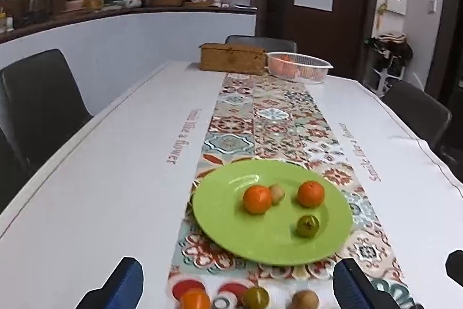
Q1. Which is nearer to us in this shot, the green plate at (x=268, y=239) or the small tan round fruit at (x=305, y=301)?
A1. small tan round fruit

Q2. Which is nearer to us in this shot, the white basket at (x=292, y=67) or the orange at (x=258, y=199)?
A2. orange

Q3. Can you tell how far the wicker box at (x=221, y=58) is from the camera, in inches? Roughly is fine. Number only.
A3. 42

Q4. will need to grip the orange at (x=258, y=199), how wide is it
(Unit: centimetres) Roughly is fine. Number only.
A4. 4

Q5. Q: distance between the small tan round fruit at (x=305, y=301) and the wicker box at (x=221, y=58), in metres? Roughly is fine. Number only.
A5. 1.01

